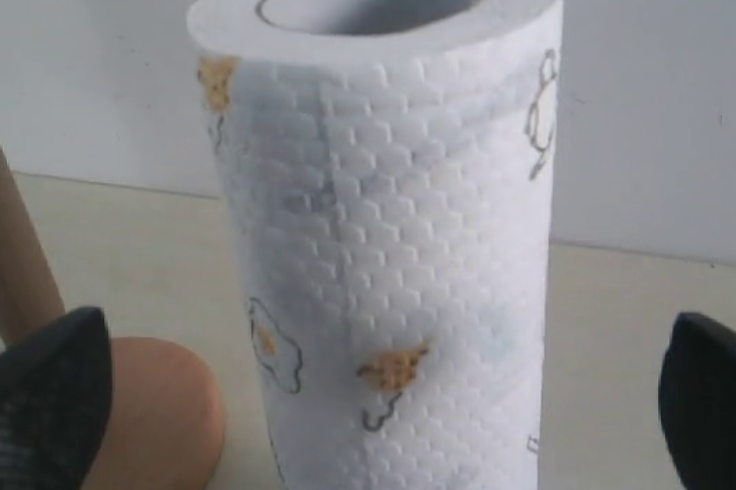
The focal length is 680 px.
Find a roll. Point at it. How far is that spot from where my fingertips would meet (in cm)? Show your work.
Where the fingertips would meet: at (393, 357), depth: about 12.0 cm
Roll: at (378, 86), depth: about 12.2 cm
Forward = object depth - fingertip depth = 12.2 - 12.0 = 0.2 cm
Right of the fingertips: about -0.3 cm
Down from the fingertips: about -4.8 cm
Distance = sqrt(forward^2 + right^2 + down^2) = sqrt(0.2^2 + (-0.3)^2 + (-4.8)^2) = 4.8 cm
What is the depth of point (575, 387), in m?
0.36
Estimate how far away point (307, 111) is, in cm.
12.6
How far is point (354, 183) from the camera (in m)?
0.13
